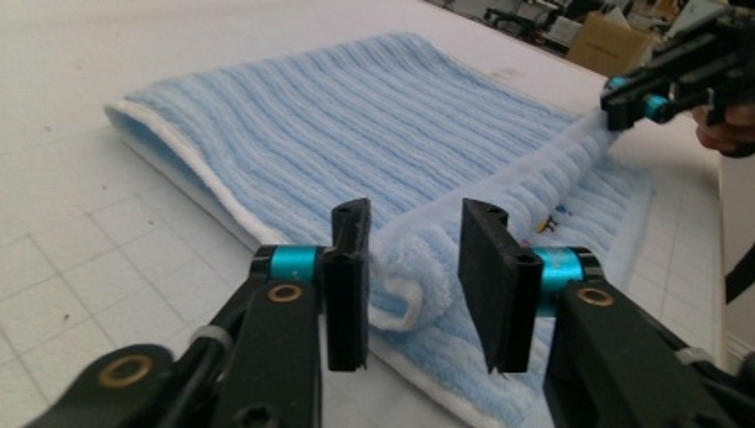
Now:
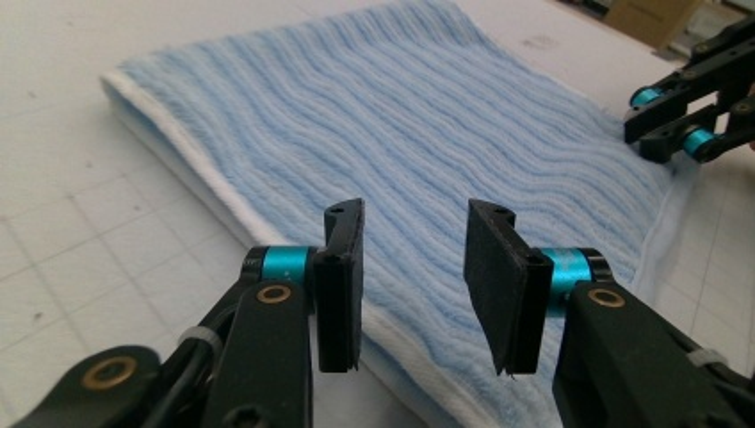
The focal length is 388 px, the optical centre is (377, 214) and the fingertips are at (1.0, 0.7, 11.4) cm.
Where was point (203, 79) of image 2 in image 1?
[200, 99]
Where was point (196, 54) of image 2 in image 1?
[191, 79]
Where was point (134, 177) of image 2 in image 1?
[146, 196]
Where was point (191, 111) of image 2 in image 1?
[193, 126]
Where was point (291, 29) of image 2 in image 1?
[270, 56]
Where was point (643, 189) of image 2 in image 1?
[609, 191]
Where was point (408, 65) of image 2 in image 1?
[375, 86]
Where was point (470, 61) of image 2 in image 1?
[431, 83]
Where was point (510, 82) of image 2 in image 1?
[467, 100]
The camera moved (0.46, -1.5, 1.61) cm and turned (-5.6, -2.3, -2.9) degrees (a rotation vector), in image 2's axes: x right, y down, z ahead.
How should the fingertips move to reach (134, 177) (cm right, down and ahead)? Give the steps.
Same point in image 1: (146, 196)
Lens distortion: small
Without the rotation = (146, 196) rotated by (5.6, 2.3, 2.9) degrees = (166, 147)
Shift in x = 166 - 134 = 32 px
Pixels from centre = 166 - 377 = -211 px
Depth = (focal length * move right - pixels from centre * move ahead) / shift = (388 * 0.46 - (-211) * 1.61) / 32 = (178.48 - (-339.71)) / 32 = 518.19 / 32 = 16.2 cm
Right of the camera ~ -10.3 cm
Down from the camera ~ -1.5 cm
From the fingertips = (right, down, depth) - fingertips = (-10.3, -1.5, 16.2) - (1.0, 0.7, 11.4) = (-11.3, -2.2, 4.8) cm
Would the fingertips close on that exact spot? no
